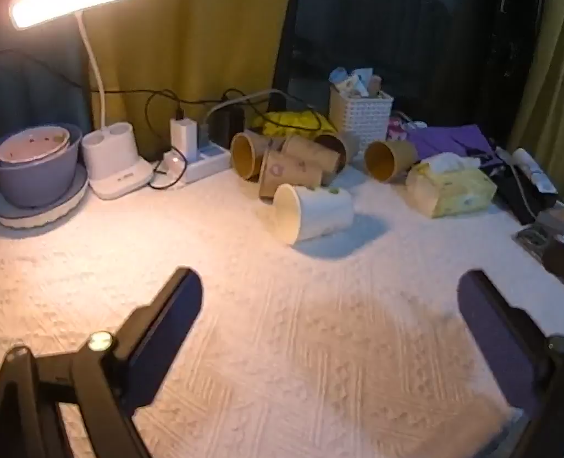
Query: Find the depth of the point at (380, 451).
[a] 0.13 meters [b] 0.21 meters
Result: b
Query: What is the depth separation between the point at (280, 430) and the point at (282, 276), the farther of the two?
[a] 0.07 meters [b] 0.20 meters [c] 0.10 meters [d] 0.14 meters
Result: d
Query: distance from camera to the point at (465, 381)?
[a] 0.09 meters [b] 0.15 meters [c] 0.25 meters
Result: c
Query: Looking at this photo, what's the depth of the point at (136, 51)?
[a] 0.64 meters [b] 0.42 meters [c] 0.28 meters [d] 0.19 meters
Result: b
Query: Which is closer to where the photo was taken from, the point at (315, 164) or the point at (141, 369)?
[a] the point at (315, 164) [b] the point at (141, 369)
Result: b
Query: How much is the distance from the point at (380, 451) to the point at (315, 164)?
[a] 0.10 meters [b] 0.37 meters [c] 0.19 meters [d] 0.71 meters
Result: b
